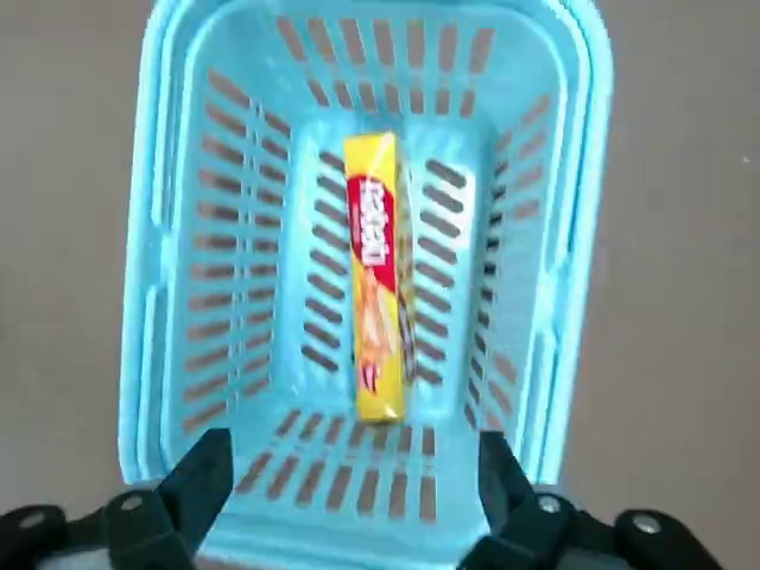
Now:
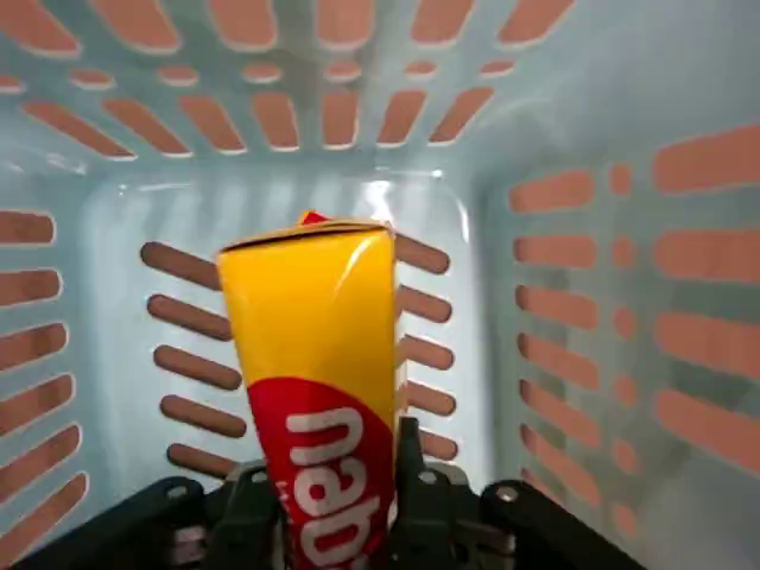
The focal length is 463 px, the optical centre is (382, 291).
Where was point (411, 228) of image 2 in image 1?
[448, 162]
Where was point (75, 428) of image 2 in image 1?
[280, 220]
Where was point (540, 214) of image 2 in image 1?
[501, 154]
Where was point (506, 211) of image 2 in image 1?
[493, 157]
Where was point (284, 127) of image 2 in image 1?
[395, 100]
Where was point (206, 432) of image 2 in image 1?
[329, 245]
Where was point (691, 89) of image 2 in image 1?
[523, 95]
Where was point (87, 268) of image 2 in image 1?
[297, 154]
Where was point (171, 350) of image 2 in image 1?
[323, 201]
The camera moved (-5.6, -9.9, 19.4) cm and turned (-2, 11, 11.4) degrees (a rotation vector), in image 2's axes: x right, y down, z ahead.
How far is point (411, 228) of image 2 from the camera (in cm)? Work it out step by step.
In image 1: (448, 162)
Lens distortion: small
Without the rotation = (448, 162) rotated by (2, -11, -11.4) degrees = (331, 143)
Shift in y = 143 − 228 = -85 px
Pixels from centre = 143 − 291 = -148 px
Depth = (focal length × move down − pixels from centre × move ahead) / shift = (463 × (-9.9) − (-148) × 19.4) / (-85) = (-4583.7 − (-2871.2)) / (-85) = -1712.5 / (-85) = 20.1 cm
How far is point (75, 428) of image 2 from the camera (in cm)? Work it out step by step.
In image 1: (280, 220)
Lens distortion: small
Without the rotation = (280, 220) rotated by (2, -11, -11.4) degrees = (166, 231)
Shift in y = 231 − 428 = -197 px
Pixels from centre = 231 − 291 = -60 px
Depth = (focal length × move down − pixels from centre × move ahead) / shift = (463 × (-9.9) − (-60) × 19.4) / (-197) = (-4583.7 − (-1164)) / (-197) = -3419.7 / (-197) = 17.4 cm
